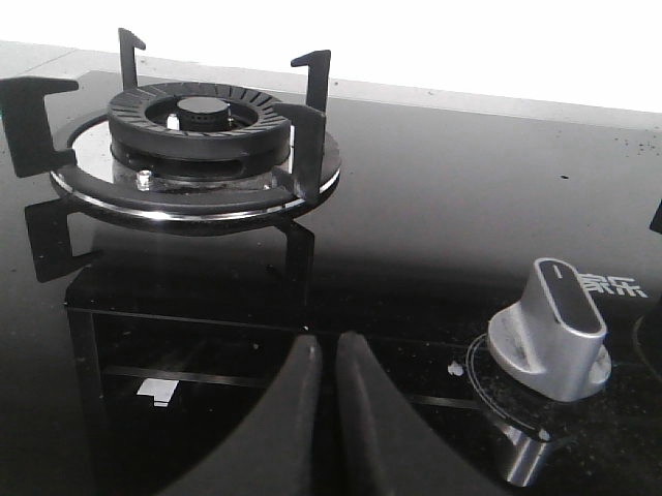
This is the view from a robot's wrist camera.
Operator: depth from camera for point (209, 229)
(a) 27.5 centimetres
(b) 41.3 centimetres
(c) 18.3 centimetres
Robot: a
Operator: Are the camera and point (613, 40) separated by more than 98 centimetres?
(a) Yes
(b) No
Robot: b
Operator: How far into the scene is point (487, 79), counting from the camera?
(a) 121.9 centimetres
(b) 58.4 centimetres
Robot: b
